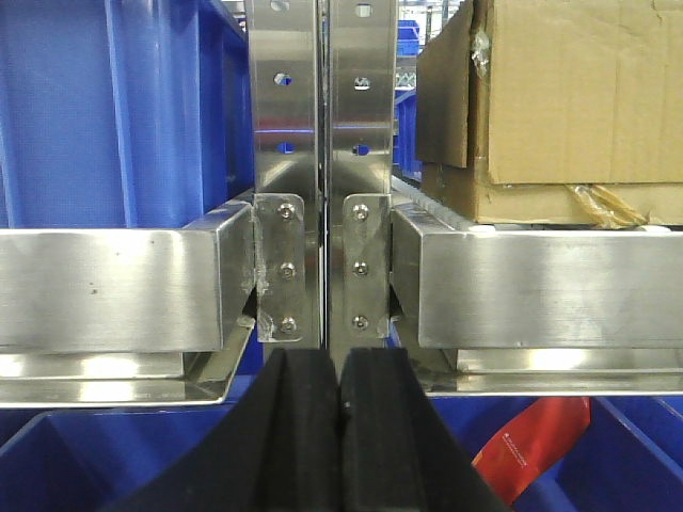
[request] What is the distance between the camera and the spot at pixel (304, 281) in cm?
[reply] About 40.9 cm.
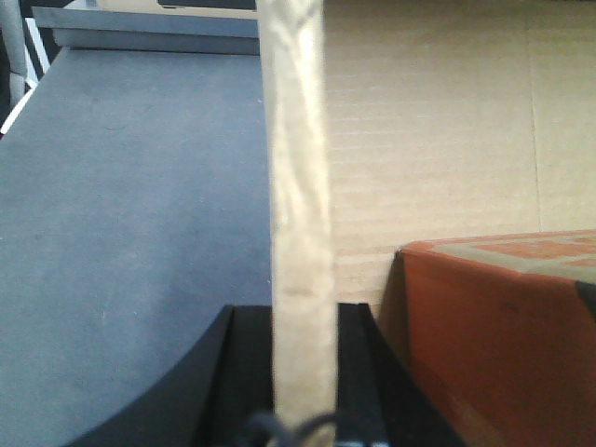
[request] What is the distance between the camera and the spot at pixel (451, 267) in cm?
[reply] About 16.4 cm.
